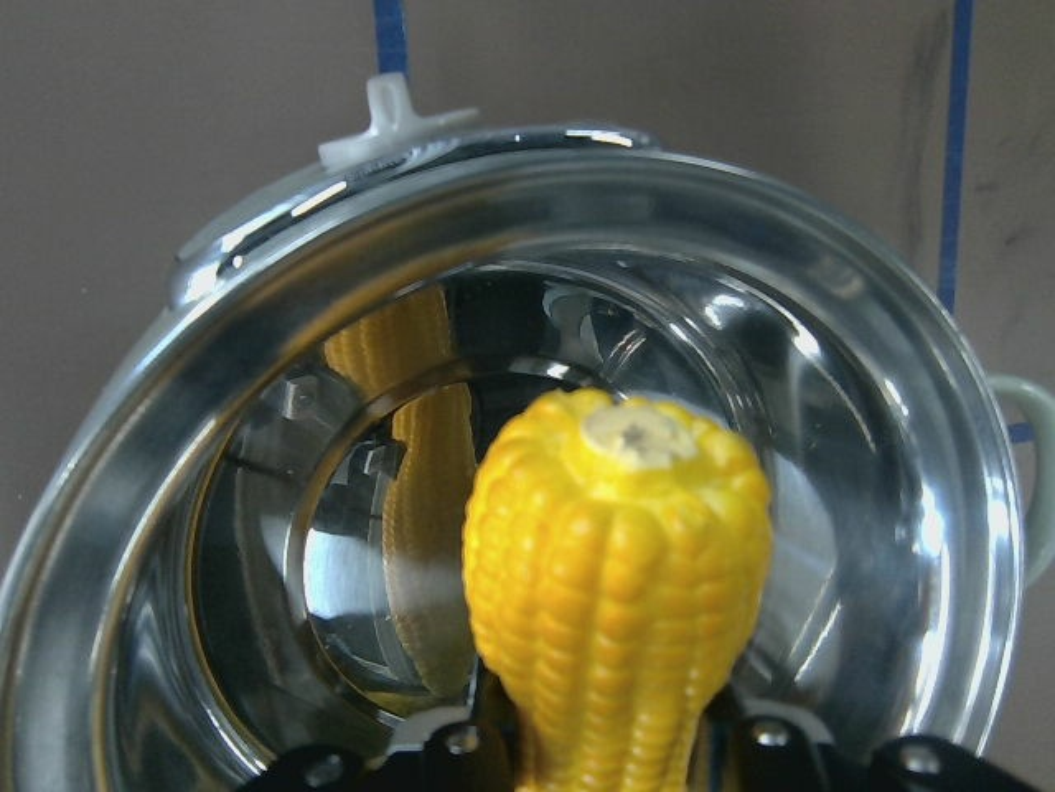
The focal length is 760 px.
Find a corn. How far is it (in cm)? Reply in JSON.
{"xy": [617, 548], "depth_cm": 11.3}
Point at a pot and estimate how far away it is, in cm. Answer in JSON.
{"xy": [203, 614], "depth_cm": 21.9}
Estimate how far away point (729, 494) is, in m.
0.119
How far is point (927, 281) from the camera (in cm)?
33.9
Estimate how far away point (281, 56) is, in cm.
24.3
